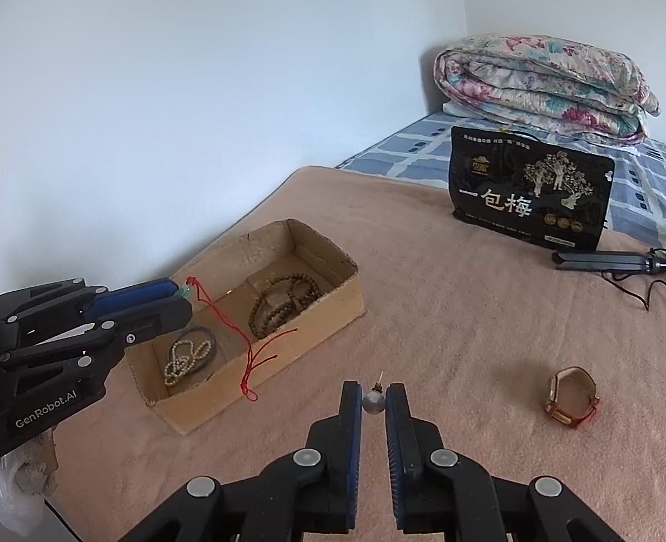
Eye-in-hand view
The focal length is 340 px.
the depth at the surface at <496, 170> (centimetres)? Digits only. 42.7
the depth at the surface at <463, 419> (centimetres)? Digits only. 26.6
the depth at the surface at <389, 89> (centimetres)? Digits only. 88.9
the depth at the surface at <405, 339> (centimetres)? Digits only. 35.0
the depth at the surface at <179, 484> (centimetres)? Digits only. 26.0
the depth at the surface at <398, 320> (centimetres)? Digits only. 37.3
